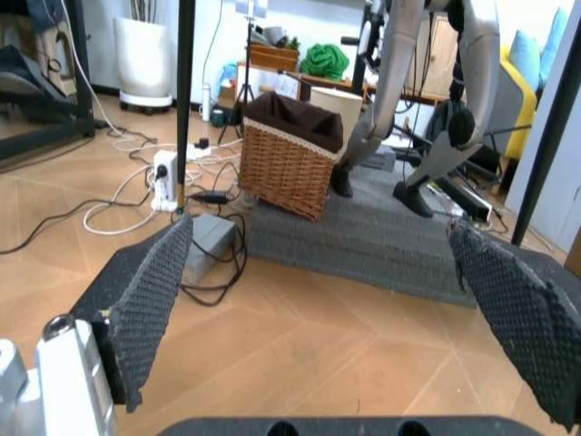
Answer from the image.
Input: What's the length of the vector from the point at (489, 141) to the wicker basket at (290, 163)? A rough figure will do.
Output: Roughly 1.7 m in a straight line.
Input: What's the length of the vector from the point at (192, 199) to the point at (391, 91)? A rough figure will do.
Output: Roughly 0.8 m in a straight line.
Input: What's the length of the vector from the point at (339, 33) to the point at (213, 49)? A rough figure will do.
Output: Roughly 1.1 m in a straight line.
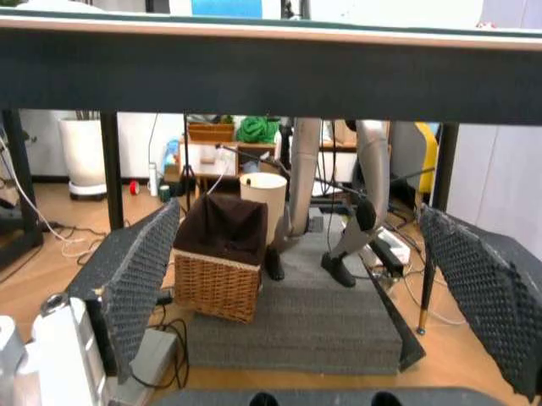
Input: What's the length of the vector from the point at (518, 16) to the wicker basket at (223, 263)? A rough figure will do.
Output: Roughly 1.6 m in a straight line.
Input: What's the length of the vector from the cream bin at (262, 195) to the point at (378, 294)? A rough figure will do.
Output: Roughly 0.6 m in a straight line.
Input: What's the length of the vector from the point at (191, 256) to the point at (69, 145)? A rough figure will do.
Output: Roughly 1.8 m in a straight line.
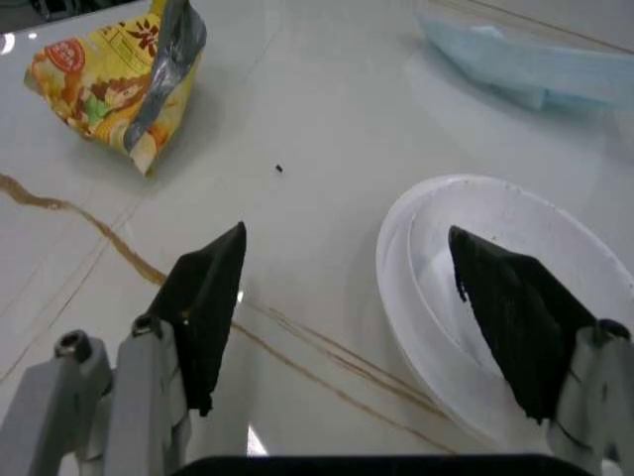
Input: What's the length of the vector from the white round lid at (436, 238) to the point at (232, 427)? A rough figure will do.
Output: Roughly 0.1 m in a straight line.
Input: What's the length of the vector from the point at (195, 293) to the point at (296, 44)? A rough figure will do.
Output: Roughly 0.2 m in a straight line.
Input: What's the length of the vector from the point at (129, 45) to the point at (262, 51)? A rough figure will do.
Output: Roughly 0.1 m in a straight line.
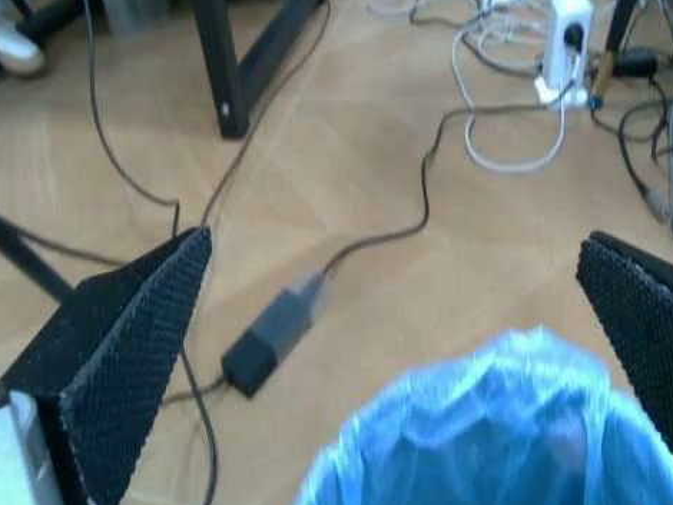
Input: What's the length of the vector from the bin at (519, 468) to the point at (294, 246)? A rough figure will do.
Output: Roughly 0.5 m in a straight line.
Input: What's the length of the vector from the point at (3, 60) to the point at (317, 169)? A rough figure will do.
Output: Roughly 1.1 m in a straight line.
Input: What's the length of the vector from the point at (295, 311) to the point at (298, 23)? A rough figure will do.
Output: Roughly 0.9 m in a straight line.
